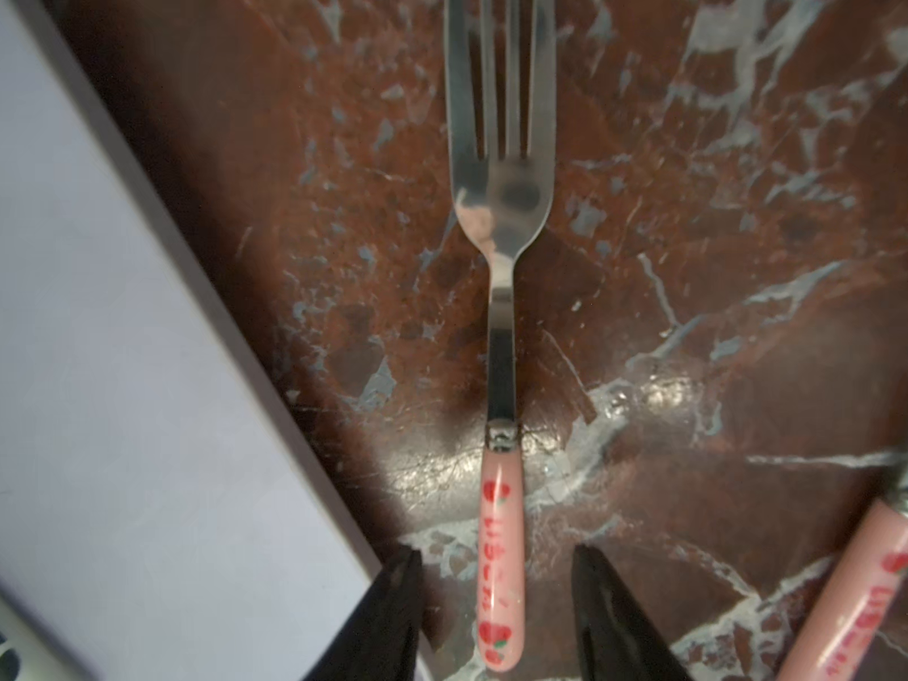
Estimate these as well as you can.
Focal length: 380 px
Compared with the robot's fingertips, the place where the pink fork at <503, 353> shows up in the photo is higher.
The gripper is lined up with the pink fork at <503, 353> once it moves 0.1 cm to the right and 4.2 cm up.
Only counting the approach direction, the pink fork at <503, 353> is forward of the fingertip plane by 2.2 cm.
